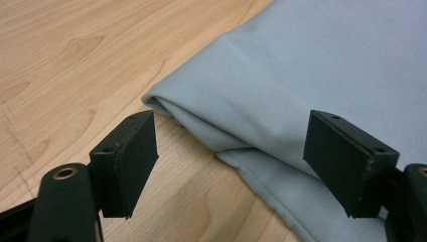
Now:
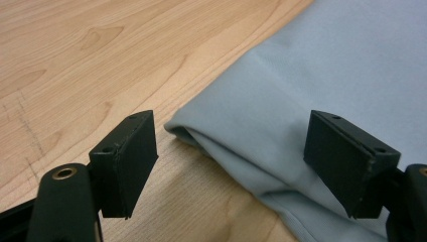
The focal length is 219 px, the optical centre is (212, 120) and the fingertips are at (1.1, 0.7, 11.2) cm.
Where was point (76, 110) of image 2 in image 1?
[61, 119]
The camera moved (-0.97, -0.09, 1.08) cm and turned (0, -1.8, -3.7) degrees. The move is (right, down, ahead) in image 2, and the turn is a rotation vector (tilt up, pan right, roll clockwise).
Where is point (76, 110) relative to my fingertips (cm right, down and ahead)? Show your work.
Same point in image 1: (61, 119)
Lens distortion: small
Without the rotation = (61, 119) rotated by (0, 1.8, 3.7) degrees = (71, 110)
Shift in x = 71 - 76 = -5 px, too small to triangulate
Depth by eye: about 14.0 cm
Right of the camera = (x - centre x) * depth / focal length = (76 - 212) * 14.0 / 219 = -8.7 cm
Down from the camera = (y - centre y) * depth / focal length = (110 - 120) * 14.0 / 219 = -0.6 cm
Offset = (right, down, depth) - fingertips = (-8.7, -0.6, 14.0) - (1.1, 0.7, 11.2) = (-9.8, -1.3, 2.8) cm
If I closed now, would that point be between the fingertips? no
